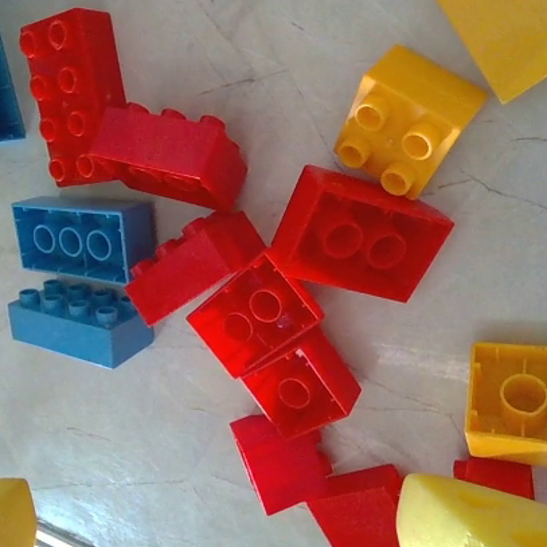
- Of the red lego at [348, 235] and the yellow lego at [414, 108], which lies nearer to the camera?
- The yellow lego
- What's the minimum gripper opening that fits around the red lego at [348, 235]? No need to be exact.
- Around 3cm
- Find the true width of the yellow lego at [414, 108]. No need to be exact.
- Around 3cm
- What length does the red lego at [348, 235] have? No need to be exact.
- Around 5cm
